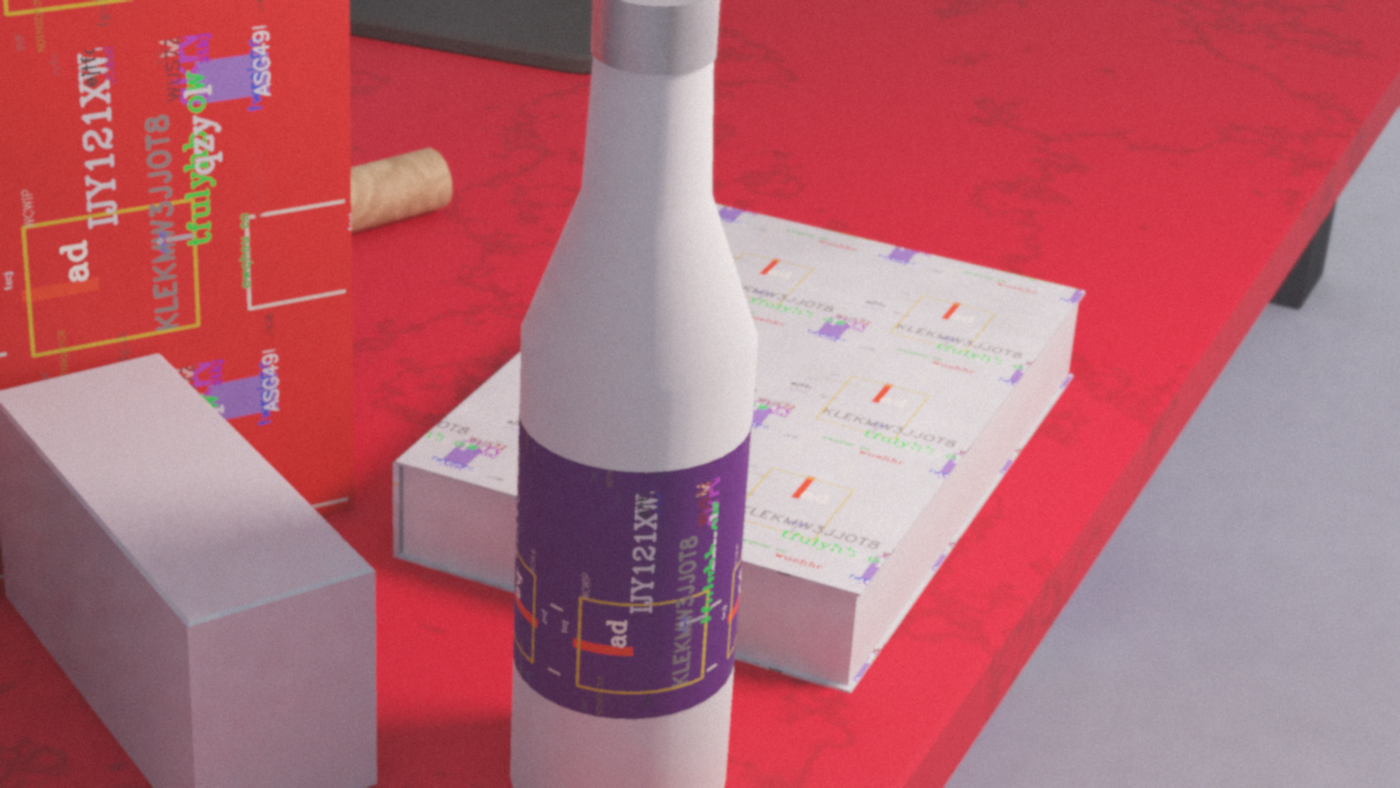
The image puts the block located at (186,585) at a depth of 66.0 centimeters.
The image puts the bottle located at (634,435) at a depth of 63.1 centimeters.
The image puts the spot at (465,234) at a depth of 101.8 centimeters.
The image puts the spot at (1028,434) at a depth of 89.8 centimeters.
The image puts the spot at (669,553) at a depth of 65.0 centimeters.
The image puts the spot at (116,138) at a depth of 73.2 centimeters.
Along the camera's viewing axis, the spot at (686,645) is 66.7 centimeters out.
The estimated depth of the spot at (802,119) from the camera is 114.1 centimeters.
